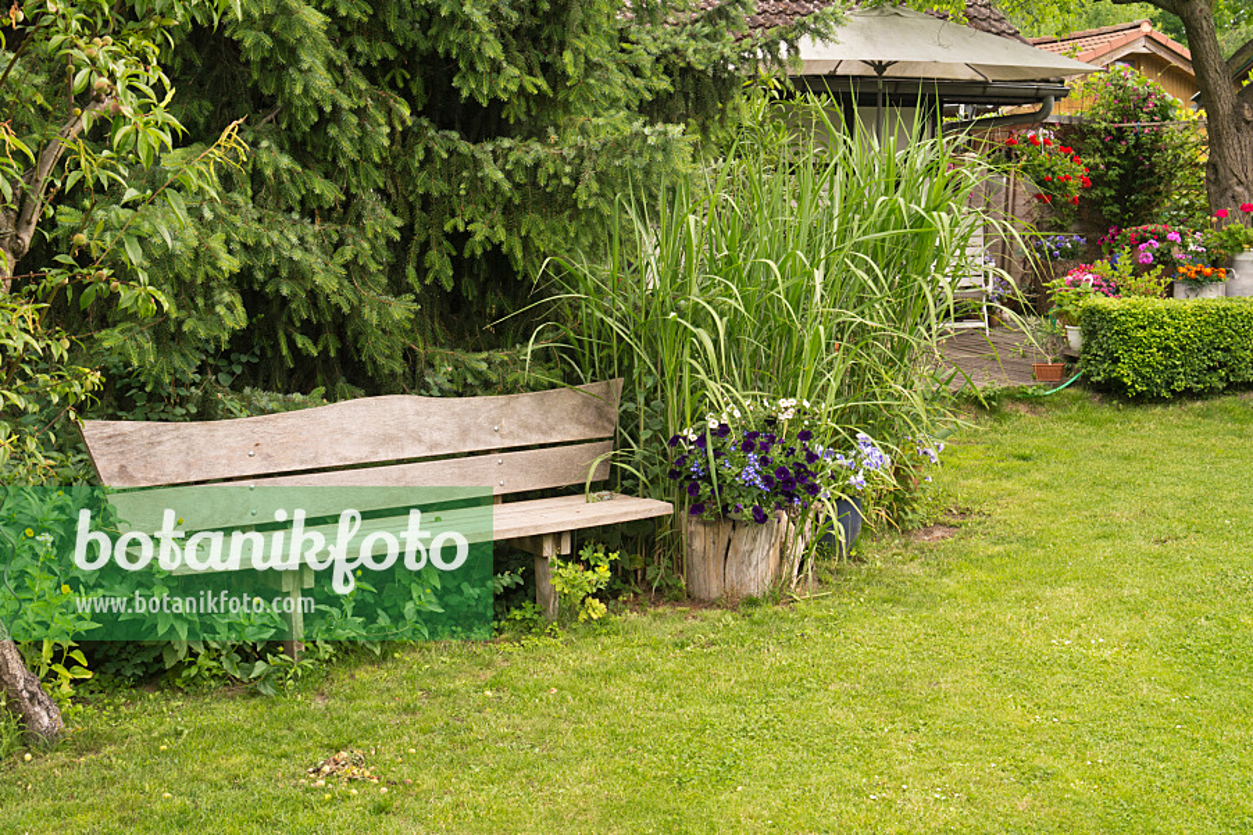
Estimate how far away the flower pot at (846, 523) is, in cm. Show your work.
Endpoints: (857, 497), (834, 556)
Real size ≈ 28.1 cm
Apparent size = sqrt((857 - 834)^2 + (556 - 497)^2) = 63 px
Focal length ≈ 1130 px
Distance = focal length * real size / apparent size = 1130 * 28.1 / 63 = 504.0 cm
